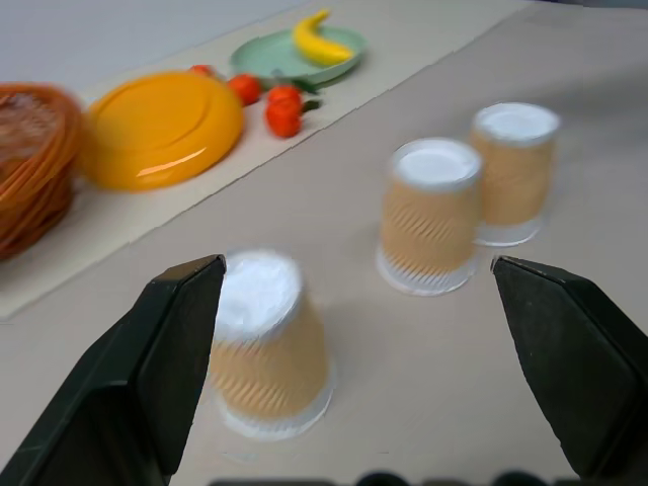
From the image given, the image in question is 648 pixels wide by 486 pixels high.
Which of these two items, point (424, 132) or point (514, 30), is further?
point (514, 30)

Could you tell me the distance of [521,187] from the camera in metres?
0.269

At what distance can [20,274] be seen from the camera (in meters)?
0.326

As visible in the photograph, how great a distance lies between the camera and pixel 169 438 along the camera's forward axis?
0.226ft

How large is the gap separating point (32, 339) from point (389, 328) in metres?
0.250

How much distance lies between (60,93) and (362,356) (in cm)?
39.3

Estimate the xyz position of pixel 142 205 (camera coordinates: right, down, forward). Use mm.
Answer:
(-174, -38, 378)

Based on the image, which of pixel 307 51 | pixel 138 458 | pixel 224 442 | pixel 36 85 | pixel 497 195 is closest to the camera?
pixel 138 458

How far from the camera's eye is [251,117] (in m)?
0.478

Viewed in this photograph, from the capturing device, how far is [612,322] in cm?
6.7

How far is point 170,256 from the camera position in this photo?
1.066ft

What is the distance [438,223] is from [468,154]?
45 millimetres

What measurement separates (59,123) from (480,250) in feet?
1.216

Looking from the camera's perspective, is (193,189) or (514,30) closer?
(193,189)

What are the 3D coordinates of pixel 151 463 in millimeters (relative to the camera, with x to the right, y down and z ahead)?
(-29, 37, 66)

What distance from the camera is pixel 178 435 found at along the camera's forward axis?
0.239 ft

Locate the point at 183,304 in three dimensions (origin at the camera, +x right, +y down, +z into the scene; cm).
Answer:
(-2.7, 1.1, 7.5)

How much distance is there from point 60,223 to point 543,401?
41.5 cm

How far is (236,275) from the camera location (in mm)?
187

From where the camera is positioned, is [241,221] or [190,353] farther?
[241,221]

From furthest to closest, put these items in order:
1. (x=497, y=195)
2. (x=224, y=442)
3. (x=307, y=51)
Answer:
(x=307, y=51) > (x=497, y=195) > (x=224, y=442)

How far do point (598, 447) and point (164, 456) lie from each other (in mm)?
73

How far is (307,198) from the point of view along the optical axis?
36.0cm
